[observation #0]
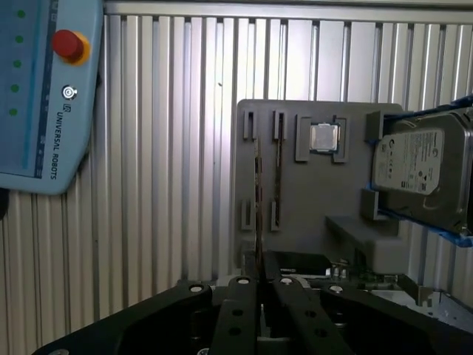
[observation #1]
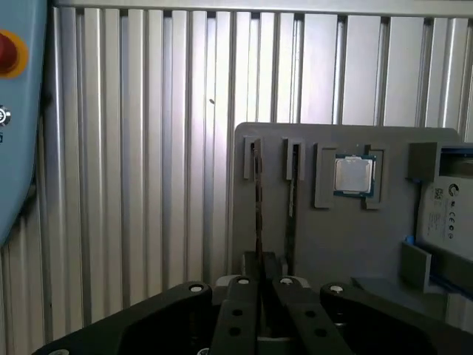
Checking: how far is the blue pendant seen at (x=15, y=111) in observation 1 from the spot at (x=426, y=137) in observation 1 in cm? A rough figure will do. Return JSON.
{"estimate_cm": 35}
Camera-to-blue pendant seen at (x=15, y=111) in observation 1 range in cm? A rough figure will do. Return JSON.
{"estimate_cm": 24}
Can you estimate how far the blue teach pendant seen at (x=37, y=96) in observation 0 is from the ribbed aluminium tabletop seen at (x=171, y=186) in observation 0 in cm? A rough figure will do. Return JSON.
{"estimate_cm": 18}
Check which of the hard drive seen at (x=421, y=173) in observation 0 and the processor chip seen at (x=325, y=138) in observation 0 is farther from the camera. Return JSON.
{"estimate": "processor chip"}
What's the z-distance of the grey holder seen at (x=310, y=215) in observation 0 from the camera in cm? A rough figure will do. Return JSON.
{"estimate_cm": 37}
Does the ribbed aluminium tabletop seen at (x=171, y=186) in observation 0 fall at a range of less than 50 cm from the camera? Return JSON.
{"estimate": true}
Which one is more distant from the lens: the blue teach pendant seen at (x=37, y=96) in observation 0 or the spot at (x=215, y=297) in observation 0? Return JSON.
{"estimate": "blue teach pendant seen at (x=37, y=96) in observation 0"}
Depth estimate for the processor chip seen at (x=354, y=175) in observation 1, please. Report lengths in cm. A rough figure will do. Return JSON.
{"estimate_cm": 26}
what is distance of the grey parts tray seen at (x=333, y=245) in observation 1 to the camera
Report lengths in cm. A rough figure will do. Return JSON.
{"estimate_cm": 27}
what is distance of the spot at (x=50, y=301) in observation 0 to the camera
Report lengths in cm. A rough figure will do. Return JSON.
{"estimate_cm": 39}
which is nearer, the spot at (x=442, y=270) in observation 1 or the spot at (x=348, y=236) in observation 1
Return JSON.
{"estimate": "spot at (x=442, y=270) in observation 1"}
